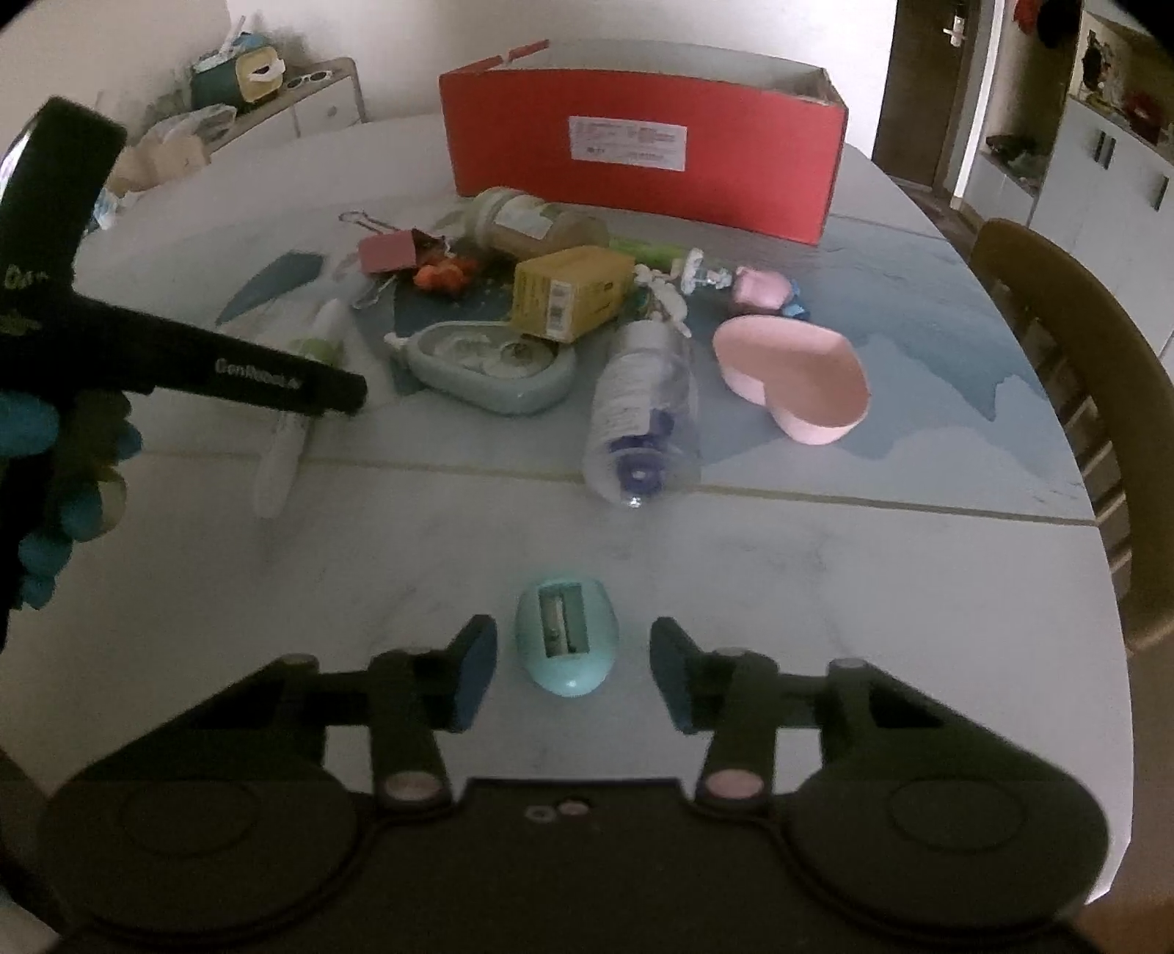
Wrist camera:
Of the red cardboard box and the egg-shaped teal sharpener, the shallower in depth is the egg-shaped teal sharpener.
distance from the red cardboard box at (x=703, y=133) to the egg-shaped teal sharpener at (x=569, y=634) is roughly 302 millimeters
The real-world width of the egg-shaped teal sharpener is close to 29 millimeters.
